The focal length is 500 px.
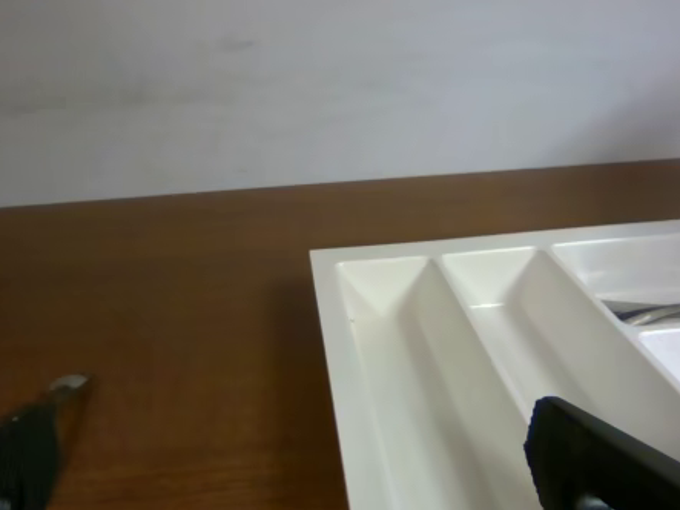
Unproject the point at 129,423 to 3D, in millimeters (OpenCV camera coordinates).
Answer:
(-131, 105, 300)

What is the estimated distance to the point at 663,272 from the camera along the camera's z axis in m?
0.411

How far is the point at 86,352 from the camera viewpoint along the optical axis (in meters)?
0.354

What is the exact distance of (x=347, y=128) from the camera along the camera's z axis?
58.3 cm

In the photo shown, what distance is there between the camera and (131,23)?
500 mm

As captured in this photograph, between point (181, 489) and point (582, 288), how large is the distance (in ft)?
0.917

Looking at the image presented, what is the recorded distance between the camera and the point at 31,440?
3.24 inches

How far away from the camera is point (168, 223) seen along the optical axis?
0.527m

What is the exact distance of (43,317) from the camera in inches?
15.37

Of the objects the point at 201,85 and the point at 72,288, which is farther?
the point at 201,85

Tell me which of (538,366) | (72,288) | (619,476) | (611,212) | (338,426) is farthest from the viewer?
(611,212)

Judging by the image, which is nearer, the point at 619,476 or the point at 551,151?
the point at 619,476

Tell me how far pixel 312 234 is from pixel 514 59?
0.306 metres

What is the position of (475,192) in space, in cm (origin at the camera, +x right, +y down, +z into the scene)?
(15.2, -7.1, 58.1)

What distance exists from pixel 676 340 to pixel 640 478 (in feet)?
0.976

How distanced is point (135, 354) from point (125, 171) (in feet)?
0.969

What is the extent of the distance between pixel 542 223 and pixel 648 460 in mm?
477

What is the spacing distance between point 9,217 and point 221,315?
0.343 meters

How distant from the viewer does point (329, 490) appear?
10.44 inches

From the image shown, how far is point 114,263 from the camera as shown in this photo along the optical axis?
1.508 feet

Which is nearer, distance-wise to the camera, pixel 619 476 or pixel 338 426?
pixel 619 476

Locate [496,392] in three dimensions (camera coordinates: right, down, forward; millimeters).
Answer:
(87, 77, 290)

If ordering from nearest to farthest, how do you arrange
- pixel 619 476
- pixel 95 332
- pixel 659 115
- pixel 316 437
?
pixel 619 476
pixel 316 437
pixel 95 332
pixel 659 115
